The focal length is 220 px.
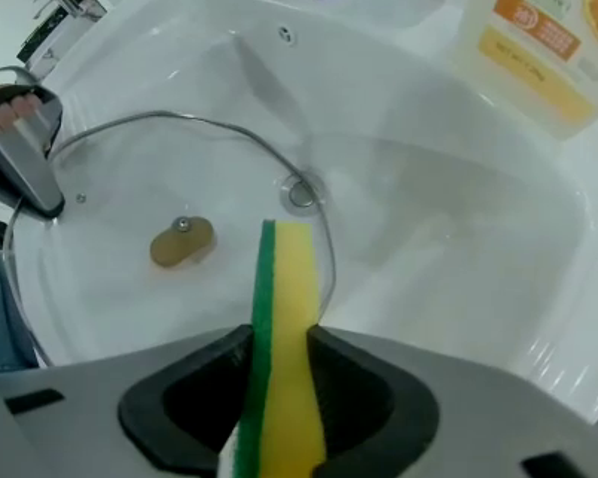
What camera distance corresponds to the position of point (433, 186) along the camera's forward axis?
0.628 feet

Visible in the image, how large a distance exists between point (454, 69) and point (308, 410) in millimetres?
207

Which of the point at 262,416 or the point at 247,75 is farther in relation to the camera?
the point at 247,75

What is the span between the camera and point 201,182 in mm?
271

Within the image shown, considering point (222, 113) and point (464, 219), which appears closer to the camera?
point (464, 219)

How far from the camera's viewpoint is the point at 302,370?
0.101m

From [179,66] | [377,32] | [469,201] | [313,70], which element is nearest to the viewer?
[377,32]

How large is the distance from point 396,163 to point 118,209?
330mm

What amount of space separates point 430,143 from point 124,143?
0.337m

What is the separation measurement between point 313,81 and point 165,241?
0.227 meters

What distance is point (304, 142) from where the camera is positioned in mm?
269

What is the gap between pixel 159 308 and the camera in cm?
23.3

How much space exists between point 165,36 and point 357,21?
30.9 cm

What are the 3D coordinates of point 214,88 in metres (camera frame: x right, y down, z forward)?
(-0.112, -0.203, 0.250)

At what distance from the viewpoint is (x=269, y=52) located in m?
0.206

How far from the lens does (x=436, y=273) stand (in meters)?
0.200

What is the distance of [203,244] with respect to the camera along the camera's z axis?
234 millimetres

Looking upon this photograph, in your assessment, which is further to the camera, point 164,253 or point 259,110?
point 259,110

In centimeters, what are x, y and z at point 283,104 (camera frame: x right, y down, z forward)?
(-1.8, -17.4, 26.0)

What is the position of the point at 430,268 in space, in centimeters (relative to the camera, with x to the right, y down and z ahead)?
(13.0, 3.1, 20.7)

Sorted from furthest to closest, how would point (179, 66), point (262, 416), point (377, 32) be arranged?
point (179, 66), point (377, 32), point (262, 416)

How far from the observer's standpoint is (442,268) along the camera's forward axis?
0.196 meters

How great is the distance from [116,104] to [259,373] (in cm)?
34.1
